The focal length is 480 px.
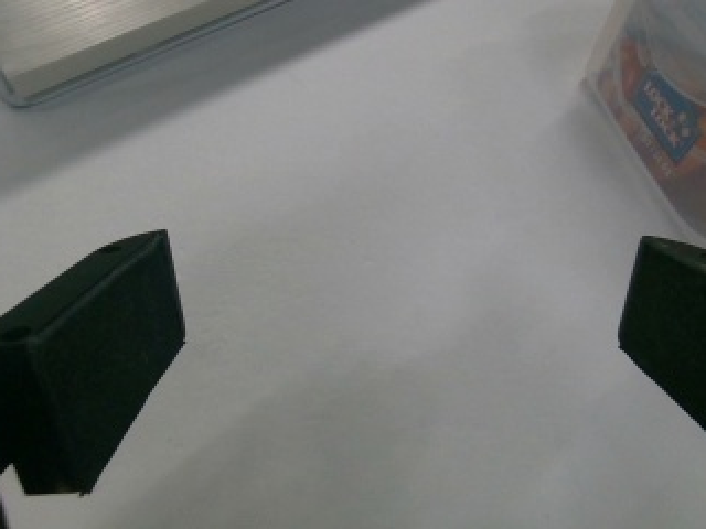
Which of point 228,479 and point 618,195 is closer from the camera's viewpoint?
point 228,479

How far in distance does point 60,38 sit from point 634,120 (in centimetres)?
23.6

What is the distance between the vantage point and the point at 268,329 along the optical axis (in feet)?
0.48

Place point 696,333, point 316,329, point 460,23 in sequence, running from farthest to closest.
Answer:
point 460,23 → point 316,329 → point 696,333

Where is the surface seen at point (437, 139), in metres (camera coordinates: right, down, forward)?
(0.034, -0.050, 0.190)

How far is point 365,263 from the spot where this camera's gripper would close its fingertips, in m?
0.05

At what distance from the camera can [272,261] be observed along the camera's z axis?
15.9cm

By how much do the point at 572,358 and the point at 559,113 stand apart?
0.364 feet

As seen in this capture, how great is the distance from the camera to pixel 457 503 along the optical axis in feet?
0.39

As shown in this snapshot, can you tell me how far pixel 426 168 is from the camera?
182mm

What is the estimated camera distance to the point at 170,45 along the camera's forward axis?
219 mm

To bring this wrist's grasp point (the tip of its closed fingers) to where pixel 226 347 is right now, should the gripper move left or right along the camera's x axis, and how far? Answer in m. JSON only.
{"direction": "left", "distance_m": 0.051}

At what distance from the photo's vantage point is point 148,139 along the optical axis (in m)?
0.19

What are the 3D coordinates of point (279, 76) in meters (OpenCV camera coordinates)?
(-0.032, -0.083, 0.210)

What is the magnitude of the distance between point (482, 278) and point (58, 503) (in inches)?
5.20

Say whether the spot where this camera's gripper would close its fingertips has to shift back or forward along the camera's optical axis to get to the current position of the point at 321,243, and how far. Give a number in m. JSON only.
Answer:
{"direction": "forward", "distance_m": 0.051}

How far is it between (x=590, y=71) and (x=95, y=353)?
0.726 ft

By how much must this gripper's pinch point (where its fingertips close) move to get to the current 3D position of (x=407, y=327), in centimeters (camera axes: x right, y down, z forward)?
(0.3, 1.7, 3.5)

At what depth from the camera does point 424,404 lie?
13.3 centimetres

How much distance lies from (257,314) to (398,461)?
0.196 feet

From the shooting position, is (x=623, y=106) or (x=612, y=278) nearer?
(x=612, y=278)

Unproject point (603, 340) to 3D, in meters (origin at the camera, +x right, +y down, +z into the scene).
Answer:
(0.077, 0.023, 0.143)

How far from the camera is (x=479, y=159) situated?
7.25 inches

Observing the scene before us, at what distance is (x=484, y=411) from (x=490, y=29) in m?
0.19

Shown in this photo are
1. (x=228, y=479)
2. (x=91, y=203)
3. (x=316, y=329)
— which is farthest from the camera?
(x=91, y=203)

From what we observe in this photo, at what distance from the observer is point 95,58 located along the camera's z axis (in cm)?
20.3

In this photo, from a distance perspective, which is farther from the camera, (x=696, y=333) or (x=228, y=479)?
(x=228, y=479)
